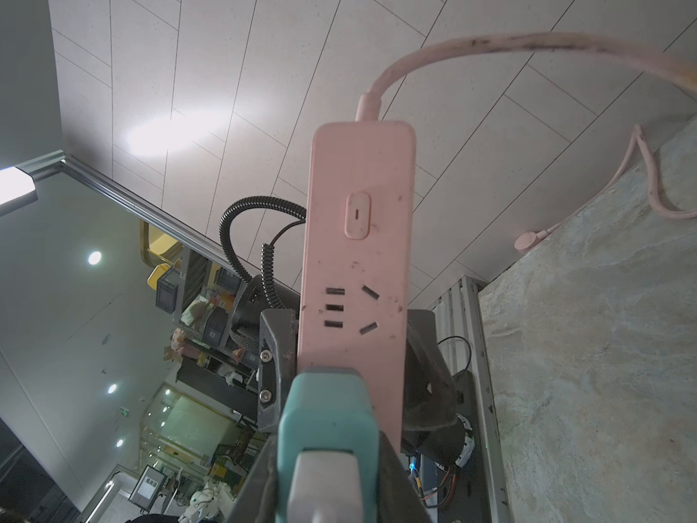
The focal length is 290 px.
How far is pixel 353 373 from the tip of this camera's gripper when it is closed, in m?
0.023

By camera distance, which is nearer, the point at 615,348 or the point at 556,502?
the point at 556,502

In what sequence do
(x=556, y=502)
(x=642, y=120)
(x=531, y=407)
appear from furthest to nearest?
1. (x=642, y=120)
2. (x=531, y=407)
3. (x=556, y=502)

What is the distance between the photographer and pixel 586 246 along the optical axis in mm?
398

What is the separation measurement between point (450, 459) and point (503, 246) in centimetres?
36.6

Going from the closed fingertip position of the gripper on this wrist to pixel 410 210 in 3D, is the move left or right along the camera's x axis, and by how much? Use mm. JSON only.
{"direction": "right", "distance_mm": 29}

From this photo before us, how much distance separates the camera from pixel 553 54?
424 mm

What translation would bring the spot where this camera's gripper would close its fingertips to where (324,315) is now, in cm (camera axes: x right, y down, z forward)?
(-0.2, -3.7, 1.3)

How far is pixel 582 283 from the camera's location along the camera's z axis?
1.229 feet

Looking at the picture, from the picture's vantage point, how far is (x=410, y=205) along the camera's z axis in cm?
10.8

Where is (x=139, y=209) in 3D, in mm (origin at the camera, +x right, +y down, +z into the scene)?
(-531, -122, 706)

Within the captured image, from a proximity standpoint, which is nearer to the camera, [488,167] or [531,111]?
[531,111]

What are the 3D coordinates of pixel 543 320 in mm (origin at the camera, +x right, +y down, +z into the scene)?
(248, 72, 395)

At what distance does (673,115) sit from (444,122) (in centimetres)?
27.8

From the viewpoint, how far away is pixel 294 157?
573mm

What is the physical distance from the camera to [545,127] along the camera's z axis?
0.467 metres

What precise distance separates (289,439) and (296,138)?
552mm

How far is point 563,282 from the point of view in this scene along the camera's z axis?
0.400m

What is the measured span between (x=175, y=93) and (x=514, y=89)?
0.586 m

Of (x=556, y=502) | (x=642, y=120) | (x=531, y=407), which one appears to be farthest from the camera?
(x=642, y=120)

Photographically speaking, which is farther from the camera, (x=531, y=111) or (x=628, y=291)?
(x=531, y=111)

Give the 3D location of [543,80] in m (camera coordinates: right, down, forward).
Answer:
(0.265, -0.230, 0.439)

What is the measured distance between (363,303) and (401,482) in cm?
5.1

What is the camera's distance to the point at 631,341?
29.6 cm

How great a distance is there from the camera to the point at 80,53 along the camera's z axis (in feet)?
1.830

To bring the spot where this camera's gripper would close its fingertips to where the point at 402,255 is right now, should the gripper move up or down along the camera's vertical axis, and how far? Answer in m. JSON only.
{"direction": "up", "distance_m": 0.057}
